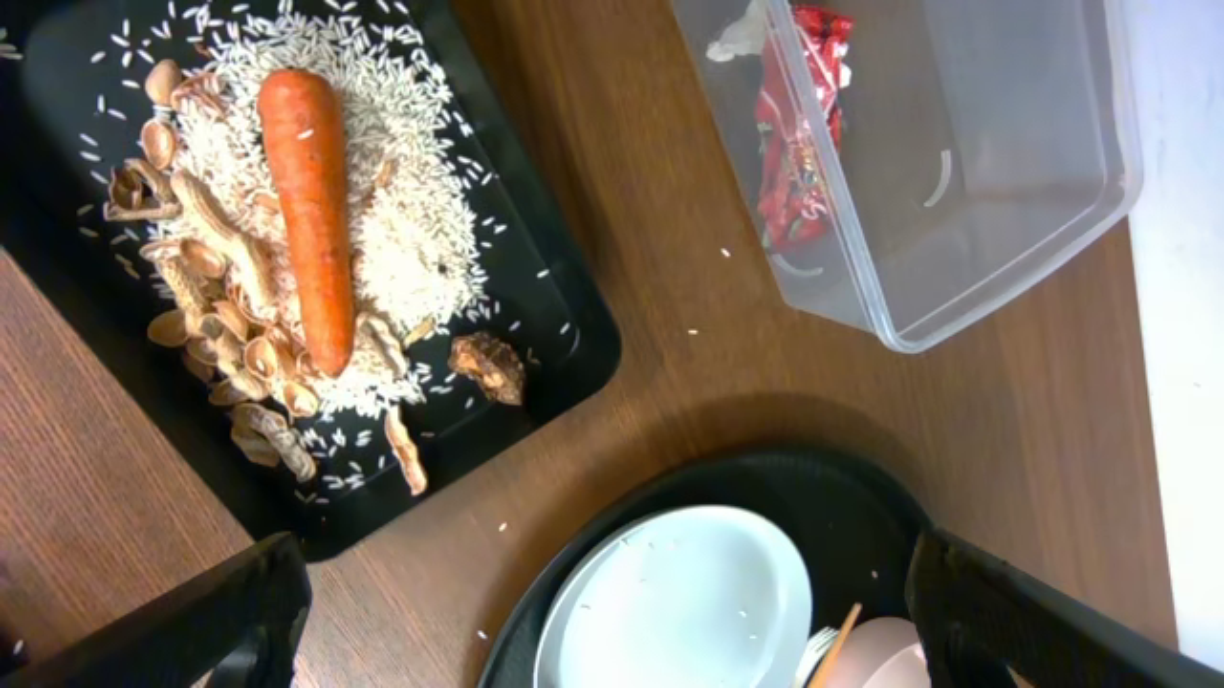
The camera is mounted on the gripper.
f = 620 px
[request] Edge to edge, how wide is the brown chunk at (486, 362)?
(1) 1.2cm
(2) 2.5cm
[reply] 2
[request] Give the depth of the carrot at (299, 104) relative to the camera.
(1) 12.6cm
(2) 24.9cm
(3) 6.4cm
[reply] 2
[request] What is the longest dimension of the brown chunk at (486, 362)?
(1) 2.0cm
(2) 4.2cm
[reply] 2
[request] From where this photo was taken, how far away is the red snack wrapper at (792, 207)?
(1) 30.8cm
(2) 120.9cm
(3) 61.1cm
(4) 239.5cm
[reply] 1
